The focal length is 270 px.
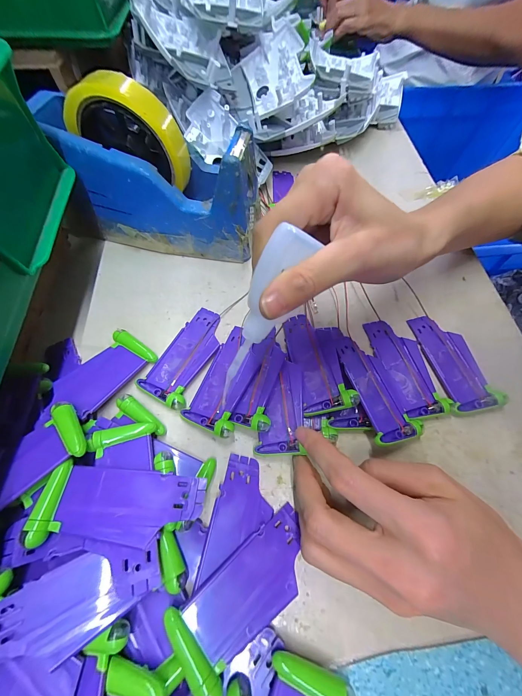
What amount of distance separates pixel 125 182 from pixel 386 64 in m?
0.798

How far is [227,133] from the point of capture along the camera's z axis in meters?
0.308

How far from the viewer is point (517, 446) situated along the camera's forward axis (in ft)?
0.672

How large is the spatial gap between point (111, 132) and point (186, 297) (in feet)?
0.481

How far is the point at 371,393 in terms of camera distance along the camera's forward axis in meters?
0.208

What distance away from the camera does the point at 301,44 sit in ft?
0.981

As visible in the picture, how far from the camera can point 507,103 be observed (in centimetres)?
60.8

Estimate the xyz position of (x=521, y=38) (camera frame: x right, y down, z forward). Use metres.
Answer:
(0.441, -0.524, 0.457)

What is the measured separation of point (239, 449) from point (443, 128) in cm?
84.7

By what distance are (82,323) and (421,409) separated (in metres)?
0.296

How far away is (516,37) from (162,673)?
904 mm

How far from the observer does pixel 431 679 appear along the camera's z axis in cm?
14.7

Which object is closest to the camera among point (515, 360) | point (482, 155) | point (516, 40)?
point (515, 360)

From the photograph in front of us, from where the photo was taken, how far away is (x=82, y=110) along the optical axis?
20.8cm

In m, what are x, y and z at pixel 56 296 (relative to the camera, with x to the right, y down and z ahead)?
(-0.194, -0.048, 0.256)

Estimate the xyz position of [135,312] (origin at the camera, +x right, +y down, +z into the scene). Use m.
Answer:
(-0.116, -0.033, 0.250)

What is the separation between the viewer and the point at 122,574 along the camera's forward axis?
0.142 m

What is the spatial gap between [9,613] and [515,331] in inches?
15.73

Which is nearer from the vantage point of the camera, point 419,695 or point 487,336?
point 419,695

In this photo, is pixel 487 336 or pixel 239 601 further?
pixel 487 336

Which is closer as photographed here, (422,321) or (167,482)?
(167,482)

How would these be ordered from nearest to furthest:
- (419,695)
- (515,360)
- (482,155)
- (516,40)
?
(419,695) < (515,360) < (516,40) < (482,155)

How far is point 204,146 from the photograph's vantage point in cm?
31.0
